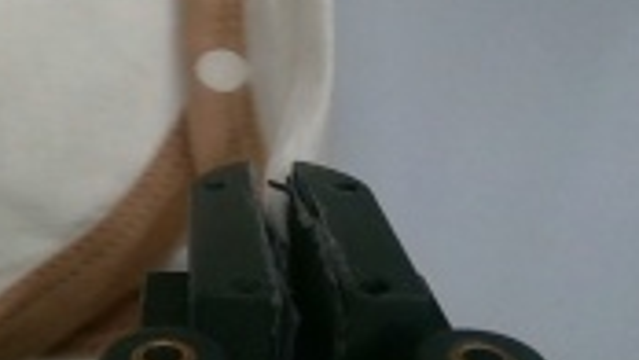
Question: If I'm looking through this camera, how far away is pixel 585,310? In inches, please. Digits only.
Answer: 7.0

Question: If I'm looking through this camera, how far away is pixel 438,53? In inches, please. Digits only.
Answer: 7.8

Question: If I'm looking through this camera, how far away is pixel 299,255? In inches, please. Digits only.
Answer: 3.8

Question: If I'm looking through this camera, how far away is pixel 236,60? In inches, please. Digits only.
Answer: 6.3

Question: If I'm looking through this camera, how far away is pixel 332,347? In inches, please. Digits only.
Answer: 3.2

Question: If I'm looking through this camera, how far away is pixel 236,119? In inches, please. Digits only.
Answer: 6.0

